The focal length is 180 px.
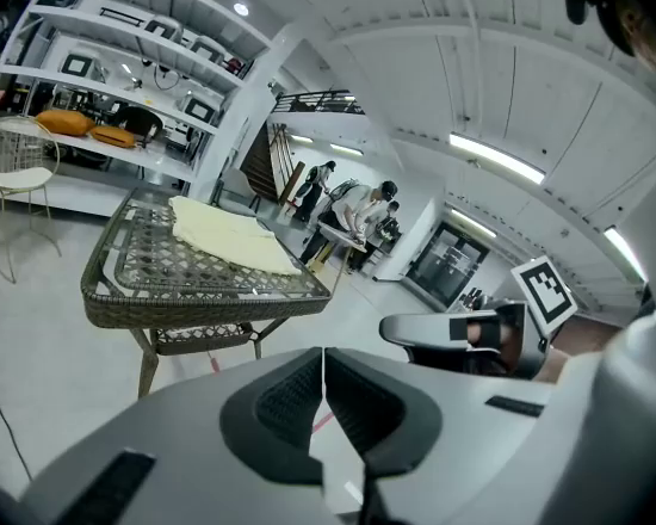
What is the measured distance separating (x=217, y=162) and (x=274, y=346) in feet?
5.834

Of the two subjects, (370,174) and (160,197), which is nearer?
(160,197)

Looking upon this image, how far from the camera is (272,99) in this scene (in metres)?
2.909

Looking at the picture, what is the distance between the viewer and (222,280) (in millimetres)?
353

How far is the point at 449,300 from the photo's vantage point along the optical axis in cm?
520.6

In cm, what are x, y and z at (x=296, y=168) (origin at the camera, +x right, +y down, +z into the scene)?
(-76.2, -233.7, 414.1)

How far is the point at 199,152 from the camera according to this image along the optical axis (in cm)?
131.6

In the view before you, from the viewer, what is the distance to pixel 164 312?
0.216 metres

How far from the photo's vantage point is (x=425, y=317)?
145 millimetres

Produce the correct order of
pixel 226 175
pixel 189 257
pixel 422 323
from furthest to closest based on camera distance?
pixel 226 175, pixel 189 257, pixel 422 323

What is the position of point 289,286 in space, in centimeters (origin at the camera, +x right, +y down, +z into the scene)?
(-10.9, 6.9, 49.5)

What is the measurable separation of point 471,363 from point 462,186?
4.565 metres

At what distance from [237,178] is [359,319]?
2.139m

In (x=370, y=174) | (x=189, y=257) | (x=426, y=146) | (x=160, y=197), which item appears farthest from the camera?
(x=370, y=174)

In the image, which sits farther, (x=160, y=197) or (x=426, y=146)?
(x=426, y=146)

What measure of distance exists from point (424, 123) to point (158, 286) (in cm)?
353.1

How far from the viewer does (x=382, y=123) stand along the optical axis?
265.1 centimetres

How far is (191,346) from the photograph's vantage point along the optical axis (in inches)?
17.88

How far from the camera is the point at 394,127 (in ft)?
9.249

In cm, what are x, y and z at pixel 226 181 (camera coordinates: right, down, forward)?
(-108.0, -87.3, 166.6)

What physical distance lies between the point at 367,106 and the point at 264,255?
310.0 centimetres

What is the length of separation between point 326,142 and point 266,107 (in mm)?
2318

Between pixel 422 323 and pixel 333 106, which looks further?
pixel 333 106
